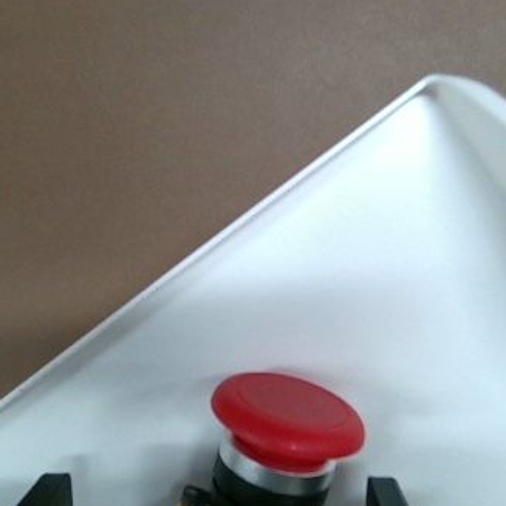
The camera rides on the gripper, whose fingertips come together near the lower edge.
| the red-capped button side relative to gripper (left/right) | right |
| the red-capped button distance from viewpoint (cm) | 14.0 |
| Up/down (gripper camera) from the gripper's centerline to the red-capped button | up |
